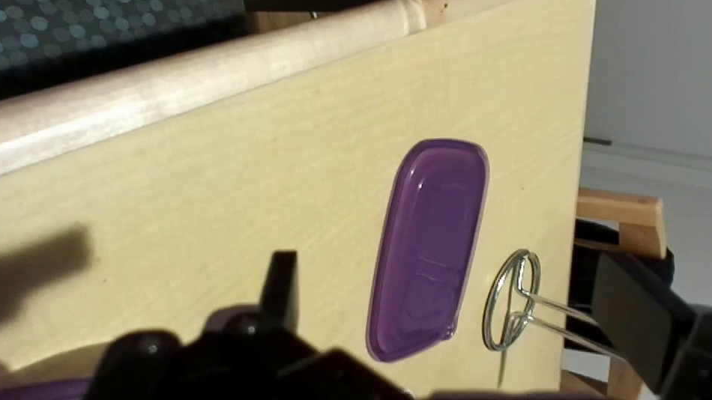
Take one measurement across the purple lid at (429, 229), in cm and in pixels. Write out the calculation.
Actual size ≈ 21.1 cm
Opposite edges: (401, 358), (450, 140)
Size in pixels = √((450 − 401)² + (358 − 140)²) = 223 px
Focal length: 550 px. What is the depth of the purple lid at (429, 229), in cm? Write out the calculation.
Distance from the camera = focal length × actual size / size in pixels = 550 × 21.1 / 223 = 52.0 cm
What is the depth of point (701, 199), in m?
1.986
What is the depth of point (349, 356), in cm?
9.8
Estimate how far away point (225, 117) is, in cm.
32.7
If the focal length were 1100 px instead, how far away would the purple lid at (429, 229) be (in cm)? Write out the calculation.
Distance from the camera = focal length × actual size / size in pixels = 1100 × 21.1 / 223 = 104.1 cm
